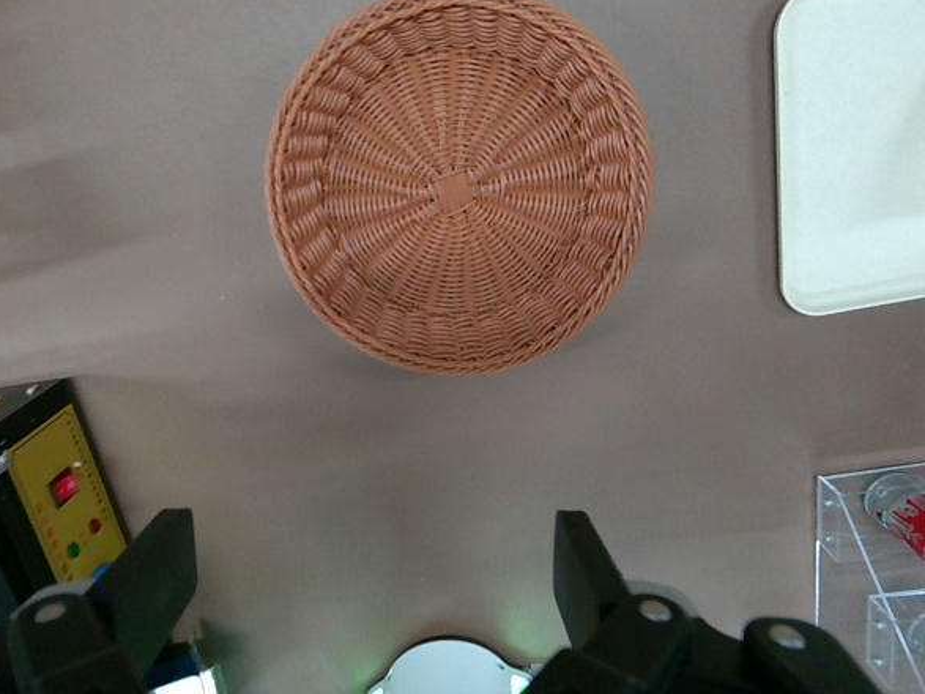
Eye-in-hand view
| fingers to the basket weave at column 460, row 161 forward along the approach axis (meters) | 0.361 |
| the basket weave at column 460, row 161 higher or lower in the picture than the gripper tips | higher |
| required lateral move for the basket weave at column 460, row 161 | right |
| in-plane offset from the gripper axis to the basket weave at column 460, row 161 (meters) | 0.043 to the right and 0.126 up |
